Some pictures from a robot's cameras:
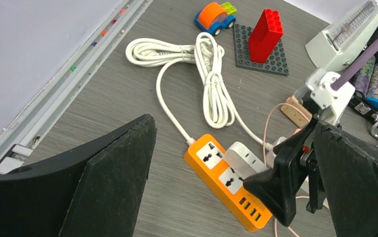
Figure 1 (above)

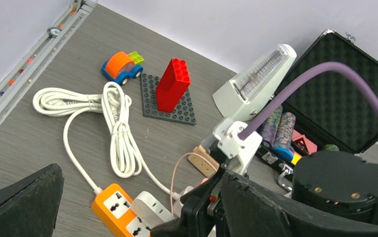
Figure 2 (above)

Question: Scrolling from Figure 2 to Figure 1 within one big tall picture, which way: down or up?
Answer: down

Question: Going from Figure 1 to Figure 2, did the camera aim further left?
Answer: no

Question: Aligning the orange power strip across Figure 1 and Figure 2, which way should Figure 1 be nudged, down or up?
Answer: down

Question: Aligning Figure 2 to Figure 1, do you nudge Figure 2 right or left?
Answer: right

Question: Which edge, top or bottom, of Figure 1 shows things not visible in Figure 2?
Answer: bottom

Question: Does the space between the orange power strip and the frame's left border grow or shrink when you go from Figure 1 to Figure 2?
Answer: shrink

